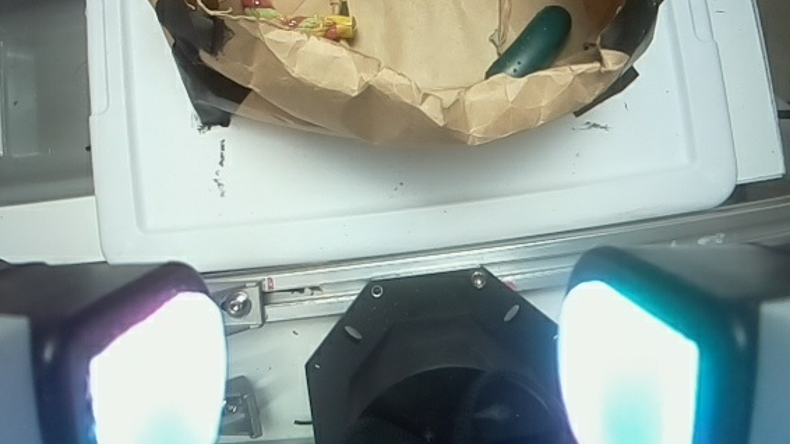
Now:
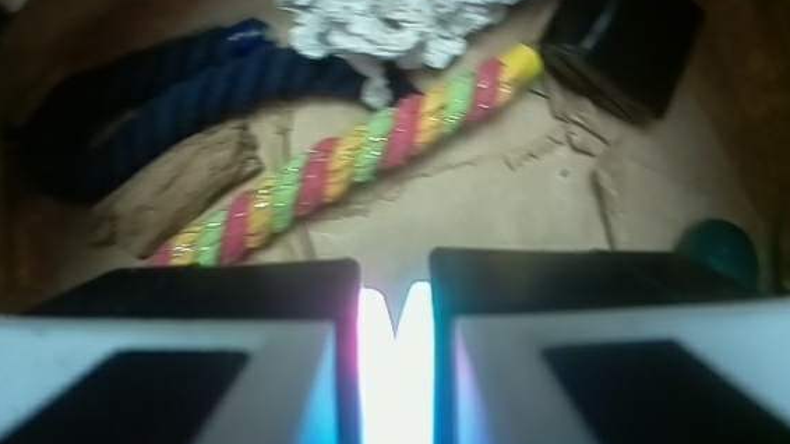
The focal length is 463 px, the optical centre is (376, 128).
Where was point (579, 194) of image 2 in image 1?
out of view
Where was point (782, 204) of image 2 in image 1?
[601, 10]
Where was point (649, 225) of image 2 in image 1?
[524, 9]
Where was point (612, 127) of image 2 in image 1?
out of view
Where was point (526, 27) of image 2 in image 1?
out of view
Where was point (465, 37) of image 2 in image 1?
out of view
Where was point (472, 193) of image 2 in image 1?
out of view
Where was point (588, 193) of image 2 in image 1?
out of view
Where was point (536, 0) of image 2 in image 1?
out of view
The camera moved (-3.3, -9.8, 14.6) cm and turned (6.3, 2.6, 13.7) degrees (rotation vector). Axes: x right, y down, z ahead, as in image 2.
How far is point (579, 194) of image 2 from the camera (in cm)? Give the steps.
Same point in image 1: out of view, so can't triangulate
Depth ≈ 16.5 cm
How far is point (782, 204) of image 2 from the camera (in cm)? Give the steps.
Same point in image 1: (601, 10)
Lens distortion: too large to triangulate
Depth ≈ 15.0 cm
